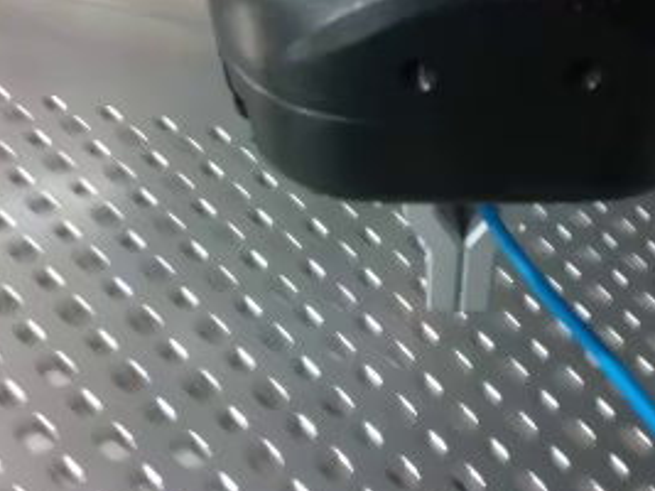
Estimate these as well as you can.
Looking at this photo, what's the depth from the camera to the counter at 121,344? 23.0 cm
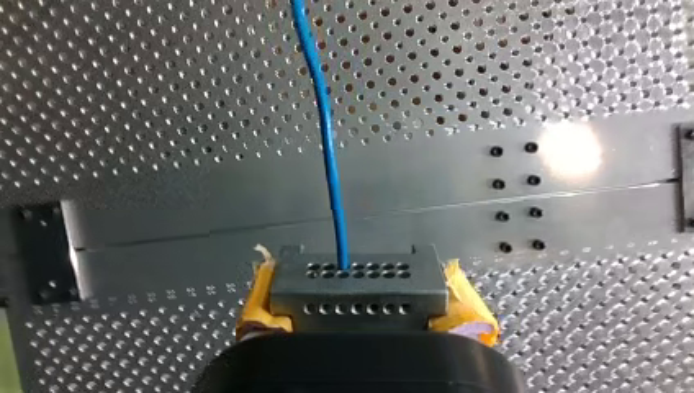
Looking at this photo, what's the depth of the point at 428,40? 44.1 cm
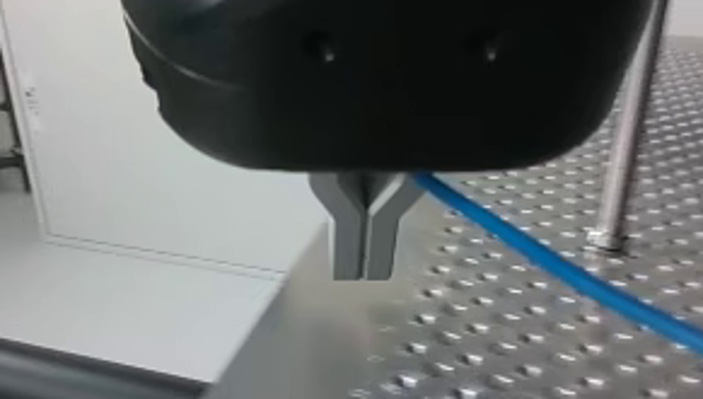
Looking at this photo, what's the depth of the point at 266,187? 149.2 cm
